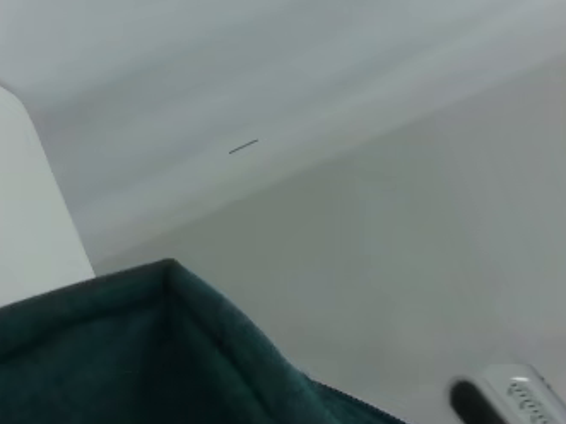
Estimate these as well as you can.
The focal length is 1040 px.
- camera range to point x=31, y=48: 784mm
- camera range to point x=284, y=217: 1631mm
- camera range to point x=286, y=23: 957mm
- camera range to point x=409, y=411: 1621mm
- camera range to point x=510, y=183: 1615mm
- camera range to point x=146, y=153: 1174mm
